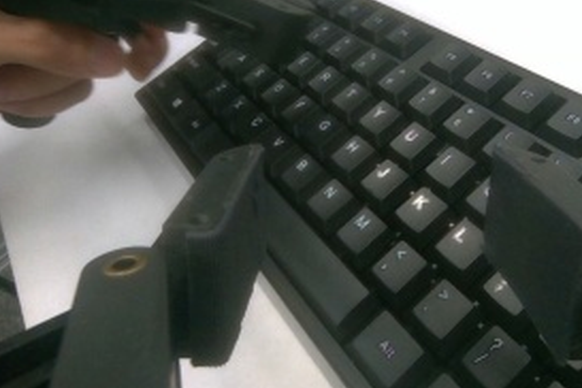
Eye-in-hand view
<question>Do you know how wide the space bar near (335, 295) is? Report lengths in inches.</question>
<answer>0.7 inches</answer>
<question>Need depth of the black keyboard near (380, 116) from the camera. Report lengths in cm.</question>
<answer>19.0 centimetres</answer>
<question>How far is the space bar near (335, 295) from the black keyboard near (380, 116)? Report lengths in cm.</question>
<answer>7.5 centimetres</answer>
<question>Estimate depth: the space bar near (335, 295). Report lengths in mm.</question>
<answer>148 millimetres</answer>
